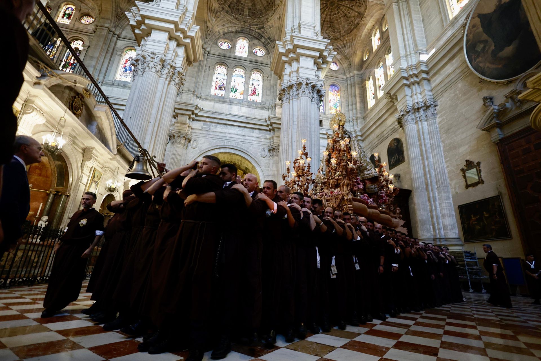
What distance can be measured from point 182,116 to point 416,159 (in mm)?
13578

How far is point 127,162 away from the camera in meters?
8.93

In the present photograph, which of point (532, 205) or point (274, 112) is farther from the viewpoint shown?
point (274, 112)

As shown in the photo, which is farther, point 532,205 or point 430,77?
point 430,77

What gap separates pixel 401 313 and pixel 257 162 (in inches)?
485

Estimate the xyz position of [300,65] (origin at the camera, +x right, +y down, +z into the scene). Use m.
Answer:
(1.34, -5.21, 11.18)

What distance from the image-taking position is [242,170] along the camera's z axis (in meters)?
17.7

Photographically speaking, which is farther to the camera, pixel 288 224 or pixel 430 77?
pixel 430 77

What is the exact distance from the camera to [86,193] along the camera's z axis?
329cm

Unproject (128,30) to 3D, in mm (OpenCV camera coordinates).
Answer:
(-9853, -10361, 17156)

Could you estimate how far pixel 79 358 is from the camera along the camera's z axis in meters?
1.59

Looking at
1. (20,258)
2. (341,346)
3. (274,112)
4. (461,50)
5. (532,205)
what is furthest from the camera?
(274,112)

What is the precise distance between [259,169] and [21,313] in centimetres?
1343

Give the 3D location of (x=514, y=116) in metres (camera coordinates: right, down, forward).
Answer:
(8.56, -2.24, 8.67)

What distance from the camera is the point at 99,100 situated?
34.8ft

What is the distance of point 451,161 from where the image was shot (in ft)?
37.7

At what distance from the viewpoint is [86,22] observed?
16.8 meters

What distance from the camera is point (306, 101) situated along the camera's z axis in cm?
1052

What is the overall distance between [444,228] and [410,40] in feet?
36.7

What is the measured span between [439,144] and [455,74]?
11.2 feet

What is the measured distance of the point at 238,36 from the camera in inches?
744

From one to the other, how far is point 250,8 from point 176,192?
69.1 ft

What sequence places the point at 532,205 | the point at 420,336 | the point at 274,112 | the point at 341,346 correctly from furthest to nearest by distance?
the point at 274,112 → the point at 532,205 → the point at 420,336 → the point at 341,346
